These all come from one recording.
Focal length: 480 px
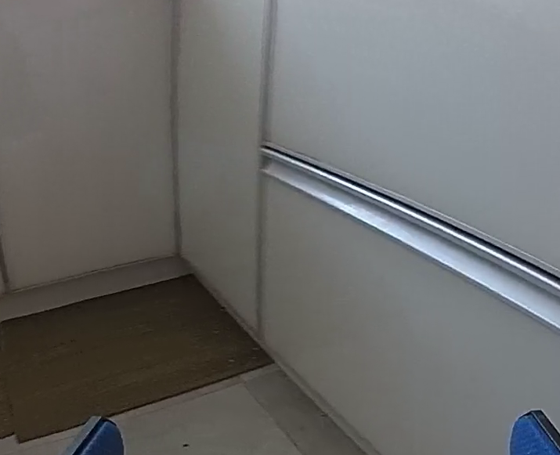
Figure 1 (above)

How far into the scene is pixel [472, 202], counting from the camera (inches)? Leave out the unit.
15.1
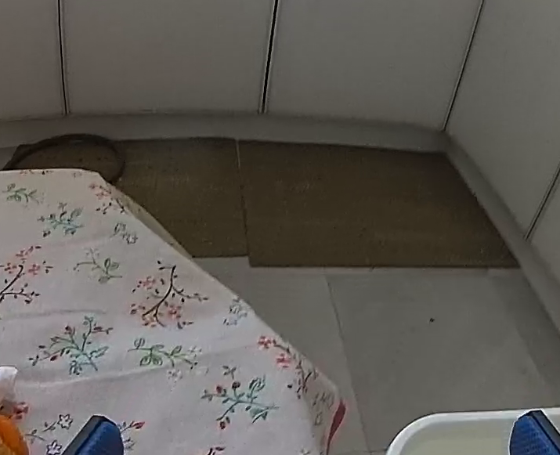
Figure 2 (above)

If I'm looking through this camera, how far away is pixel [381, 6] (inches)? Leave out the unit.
33.0
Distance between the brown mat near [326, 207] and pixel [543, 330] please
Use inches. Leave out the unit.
17.1
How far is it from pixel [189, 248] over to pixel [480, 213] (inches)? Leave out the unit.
22.5
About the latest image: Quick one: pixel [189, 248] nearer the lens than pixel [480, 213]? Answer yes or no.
yes
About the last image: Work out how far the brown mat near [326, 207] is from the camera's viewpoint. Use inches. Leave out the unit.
34.4
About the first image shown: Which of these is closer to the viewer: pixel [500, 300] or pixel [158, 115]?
pixel [500, 300]
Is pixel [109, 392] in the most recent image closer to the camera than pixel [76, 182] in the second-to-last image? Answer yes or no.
yes
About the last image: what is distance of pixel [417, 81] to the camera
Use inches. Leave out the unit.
37.2
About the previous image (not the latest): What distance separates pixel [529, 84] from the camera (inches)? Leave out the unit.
12.5
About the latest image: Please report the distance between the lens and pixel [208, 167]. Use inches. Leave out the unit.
36.8
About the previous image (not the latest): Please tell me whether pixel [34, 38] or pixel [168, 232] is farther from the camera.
pixel [168, 232]
